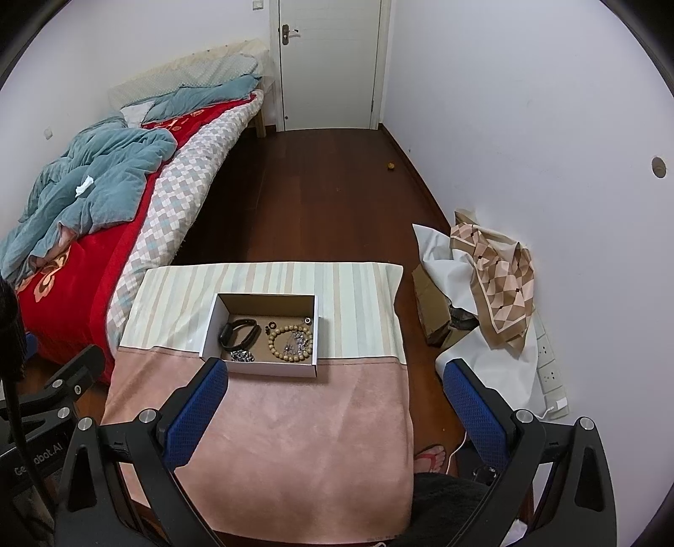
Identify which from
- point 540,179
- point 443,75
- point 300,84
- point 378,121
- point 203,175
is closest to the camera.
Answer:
point 540,179

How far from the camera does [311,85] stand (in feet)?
5.666

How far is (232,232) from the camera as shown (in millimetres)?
1260

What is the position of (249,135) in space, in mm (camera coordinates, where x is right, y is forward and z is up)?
(-786, 2018, 1387)

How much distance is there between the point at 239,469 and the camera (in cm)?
31.3

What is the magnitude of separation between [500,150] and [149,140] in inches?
53.53

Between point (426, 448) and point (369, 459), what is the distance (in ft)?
1.647

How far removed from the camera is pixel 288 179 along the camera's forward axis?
155.4 cm

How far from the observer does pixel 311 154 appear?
177.6 cm

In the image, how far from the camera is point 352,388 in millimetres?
406

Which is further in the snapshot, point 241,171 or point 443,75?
point 241,171

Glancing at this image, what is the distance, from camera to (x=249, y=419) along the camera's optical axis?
36.6cm

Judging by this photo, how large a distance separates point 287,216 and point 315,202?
193mm

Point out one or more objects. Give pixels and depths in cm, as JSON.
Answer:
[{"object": "sandal", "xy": [432, 457], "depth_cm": 64.9}]

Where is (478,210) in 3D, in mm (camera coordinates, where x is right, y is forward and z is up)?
(603, 937, 317)

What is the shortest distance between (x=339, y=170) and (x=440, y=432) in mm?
1593

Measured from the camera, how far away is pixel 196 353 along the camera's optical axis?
42.6 centimetres

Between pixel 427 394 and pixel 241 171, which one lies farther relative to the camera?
pixel 241 171
